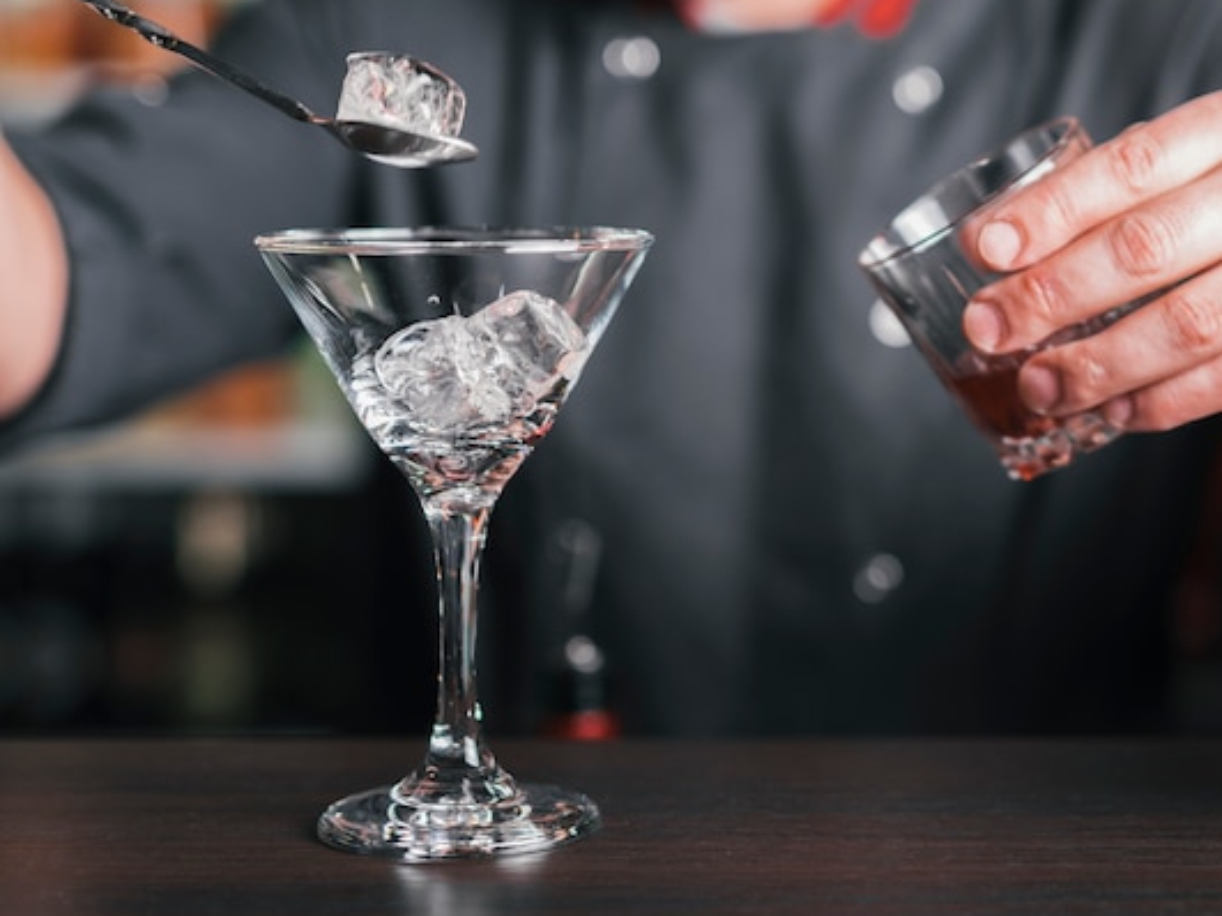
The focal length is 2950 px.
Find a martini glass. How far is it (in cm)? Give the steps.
Location: (459, 449)
Opposite edges: (454, 229), (459, 855)
Span in pixels = √((459 − 454)² + (855 − 229)²) = 626 px
Real span ≈ 16.7 cm
Distance from the camera = focal length × real span ÷ span in pixels = 2950 × 16.7 ÷ 626 = 78.7 cm
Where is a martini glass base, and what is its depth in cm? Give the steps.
Location: (456, 825)
Opposite edges: (316, 829), (599, 820)
Span in pixels = √((599 − 316)² + (829 − 820)²) = 283 px
Real span ≈ 7.6 cm
Distance from the camera = focal length × real span ÷ span in pixels = 2950 × 7.6 ÷ 283 = 79.2 cm
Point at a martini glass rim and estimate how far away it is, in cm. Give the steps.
Location: (454, 240)
Opposite edges: (256, 240), (652, 235)
Span in pixels = √((652 − 256)² + (240 − 235)²) = 396 px
Real span ≈ 10.6 cm
Distance from the camera = focal length × real span ÷ span in pixels = 2950 × 10.6 ÷ 396 = 79.0 cm
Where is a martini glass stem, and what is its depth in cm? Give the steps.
Location: (459, 663)
Opposite edges: (456, 498), (459, 802)
Span in pixels = √((459 − 456)² + (802 − 498)²) = 304 px
Real span ≈ 8.4 cm
Distance from the camera = focal length × real span ÷ span in pixels = 2950 × 8.4 ÷ 304 = 81.5 cm
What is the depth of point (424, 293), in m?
0.777
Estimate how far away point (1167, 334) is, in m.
0.861
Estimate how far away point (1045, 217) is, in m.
0.826
